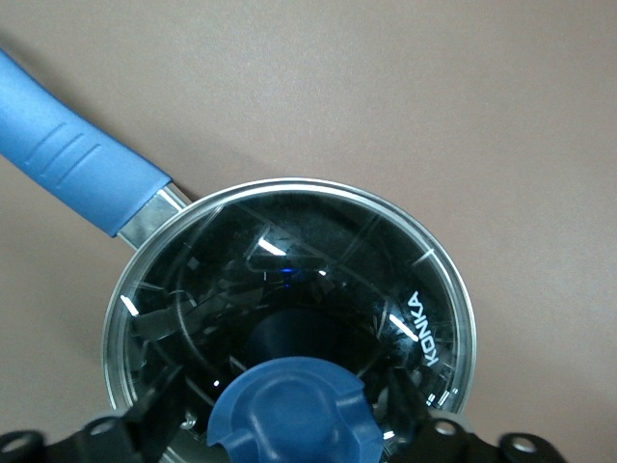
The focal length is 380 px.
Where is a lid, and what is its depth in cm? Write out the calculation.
Position in the image: (275, 269)
Endpoints: (106, 321), (471, 319)
Apparent size = √((471 - 106)² + (321 - 319)²) = 365 px
Physical size ≈ 16.7 cm
Depth = focal length · physical size / apparent size = 380 · 16.7 / 365 = 17.4 cm
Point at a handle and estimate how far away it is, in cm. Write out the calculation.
Position in the image: (101, 178)
Endpoints: (36, 181), (83, 118)
Apparent size = √((83 - 36)² + (181 - 118)²) = 79 px
Physical size ≈ 3.1 cm
Depth = focal length · physical size / apparent size = 380 · 3.1 / 79 = 14.9 cm
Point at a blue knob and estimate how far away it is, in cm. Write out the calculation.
Position in the image: (296, 409)
Endpoints: (213, 409), (370, 409)
Apparent size = 370 - 213 = 157 px
Physical size ≈ 5.5 cm
Depth = focal length · physical size / apparent size = 380 · 5.5 / 157 = 13.3 cm
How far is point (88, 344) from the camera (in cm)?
25.3
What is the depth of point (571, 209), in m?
0.258
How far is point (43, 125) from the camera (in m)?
0.143
